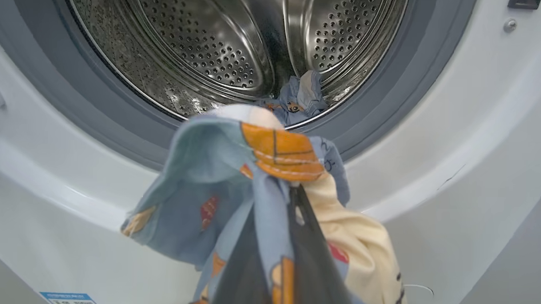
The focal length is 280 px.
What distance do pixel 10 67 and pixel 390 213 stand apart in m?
0.328

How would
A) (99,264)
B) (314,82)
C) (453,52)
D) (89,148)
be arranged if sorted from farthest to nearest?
1. (314,82)
2. (99,264)
3. (89,148)
4. (453,52)

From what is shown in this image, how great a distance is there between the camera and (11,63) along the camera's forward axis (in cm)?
19.5

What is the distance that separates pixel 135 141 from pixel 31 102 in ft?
0.258

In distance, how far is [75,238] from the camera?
0.283 m

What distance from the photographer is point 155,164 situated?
0.253 m

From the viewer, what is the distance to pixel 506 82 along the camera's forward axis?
193mm

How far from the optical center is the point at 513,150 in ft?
0.696

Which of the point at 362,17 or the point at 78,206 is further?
the point at 362,17

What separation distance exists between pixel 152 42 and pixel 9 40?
1.188 ft

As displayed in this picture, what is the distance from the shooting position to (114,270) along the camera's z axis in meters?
0.318

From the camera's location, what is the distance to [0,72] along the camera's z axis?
7.84 inches

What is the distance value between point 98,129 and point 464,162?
0.303 metres

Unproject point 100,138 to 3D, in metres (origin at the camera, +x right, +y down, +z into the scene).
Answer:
(-0.137, -0.011, 0.233)

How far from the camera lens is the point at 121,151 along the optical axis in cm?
24.2

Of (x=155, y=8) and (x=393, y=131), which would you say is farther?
(x=155, y=8)

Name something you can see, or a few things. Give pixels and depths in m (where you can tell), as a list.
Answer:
- washing machine (494, 140): 0.209 m
- drum (198, 26): 0.502 m
- clothes (209, 192)

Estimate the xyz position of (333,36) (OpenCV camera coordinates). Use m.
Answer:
(0.119, -0.214, 0.504)
